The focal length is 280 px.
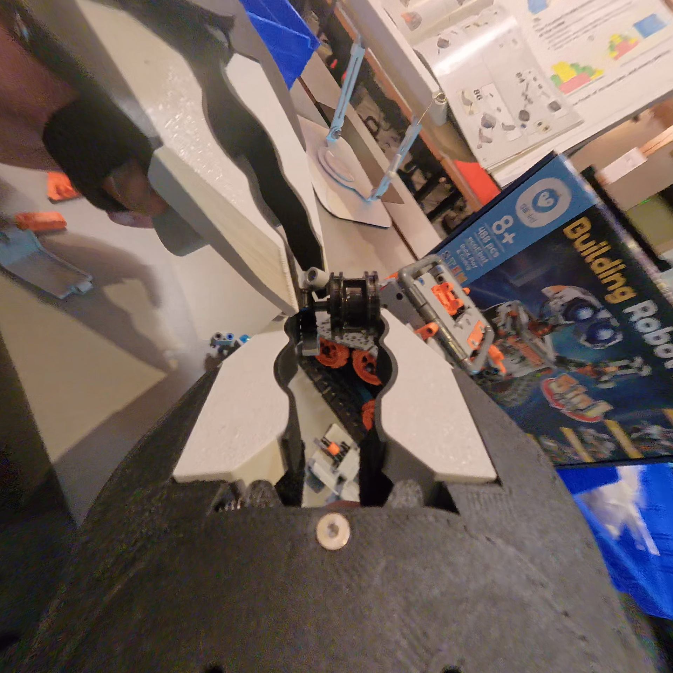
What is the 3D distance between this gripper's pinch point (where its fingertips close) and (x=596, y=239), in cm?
28.6

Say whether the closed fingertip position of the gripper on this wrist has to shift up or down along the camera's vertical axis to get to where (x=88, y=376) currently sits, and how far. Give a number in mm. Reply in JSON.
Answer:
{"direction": "down", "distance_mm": 39}

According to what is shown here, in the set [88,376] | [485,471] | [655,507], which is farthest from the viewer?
[655,507]

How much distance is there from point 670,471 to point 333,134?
80.4 centimetres

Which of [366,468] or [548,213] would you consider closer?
[366,468]

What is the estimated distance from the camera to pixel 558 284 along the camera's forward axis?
0.299m

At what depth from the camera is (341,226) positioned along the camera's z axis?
414 millimetres

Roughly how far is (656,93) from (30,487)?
0.622 m

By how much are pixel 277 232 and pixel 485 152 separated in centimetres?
32.3

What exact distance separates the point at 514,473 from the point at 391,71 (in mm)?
456

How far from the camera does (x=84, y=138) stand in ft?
0.296

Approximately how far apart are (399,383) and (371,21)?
46.2cm

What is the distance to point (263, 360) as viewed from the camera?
3.76 inches

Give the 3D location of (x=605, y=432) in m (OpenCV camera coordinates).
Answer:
(0.294, 0.105, 0.309)

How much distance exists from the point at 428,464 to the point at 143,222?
186 mm

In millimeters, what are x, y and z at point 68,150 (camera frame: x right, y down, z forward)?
(-89, -62, 94)

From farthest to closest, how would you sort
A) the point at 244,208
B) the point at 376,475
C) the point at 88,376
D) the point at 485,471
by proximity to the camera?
the point at 376,475 → the point at 88,376 → the point at 244,208 → the point at 485,471

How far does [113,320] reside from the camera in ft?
0.619

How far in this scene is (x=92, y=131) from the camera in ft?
0.290

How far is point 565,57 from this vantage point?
32.7 centimetres

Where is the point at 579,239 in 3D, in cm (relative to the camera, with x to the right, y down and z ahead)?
(24.0, -9.6, 27.8)

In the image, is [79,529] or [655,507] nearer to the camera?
[79,529]

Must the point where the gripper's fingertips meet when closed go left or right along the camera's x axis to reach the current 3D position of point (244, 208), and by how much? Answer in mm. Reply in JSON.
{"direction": "left", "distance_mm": 31}

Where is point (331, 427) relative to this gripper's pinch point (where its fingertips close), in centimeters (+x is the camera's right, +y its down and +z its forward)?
(-0.5, 9.4, 9.3)

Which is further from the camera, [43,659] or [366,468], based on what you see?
[366,468]

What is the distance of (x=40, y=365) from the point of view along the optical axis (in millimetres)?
158

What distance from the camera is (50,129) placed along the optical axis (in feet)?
0.300
